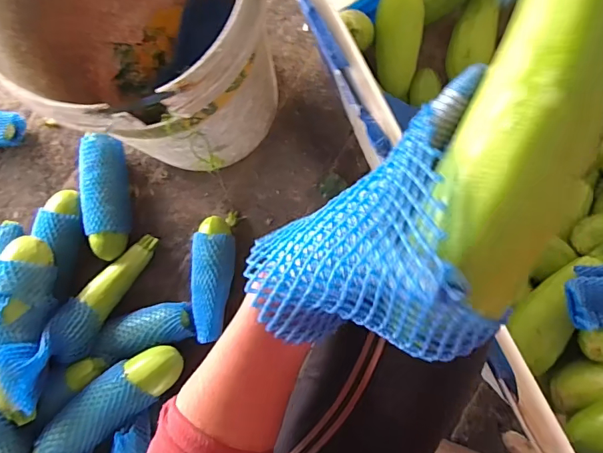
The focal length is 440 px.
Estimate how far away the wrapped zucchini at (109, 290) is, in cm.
71.5
